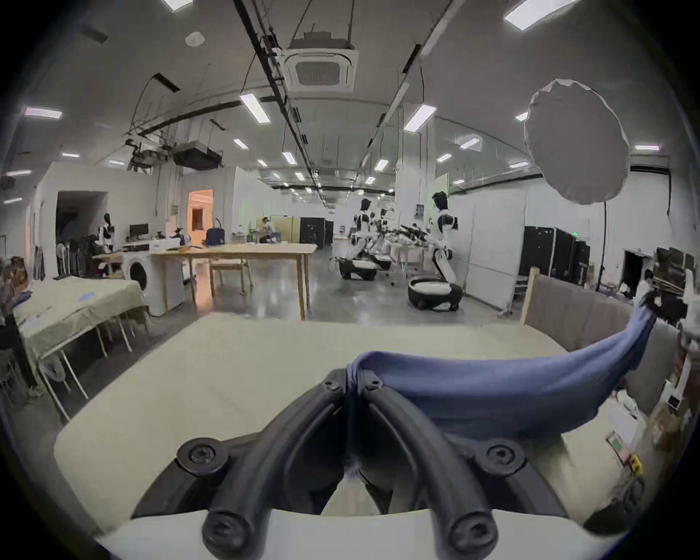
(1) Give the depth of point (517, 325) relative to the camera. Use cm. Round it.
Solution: 103 centimeters
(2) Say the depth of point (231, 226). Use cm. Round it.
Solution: 585 centimeters
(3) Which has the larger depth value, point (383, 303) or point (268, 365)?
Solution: point (383, 303)
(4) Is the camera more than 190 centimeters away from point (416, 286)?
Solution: yes
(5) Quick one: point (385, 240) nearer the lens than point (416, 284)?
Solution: no
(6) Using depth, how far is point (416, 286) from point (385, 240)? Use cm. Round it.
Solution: 267 centimeters
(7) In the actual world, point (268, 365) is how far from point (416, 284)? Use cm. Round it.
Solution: 233 centimeters
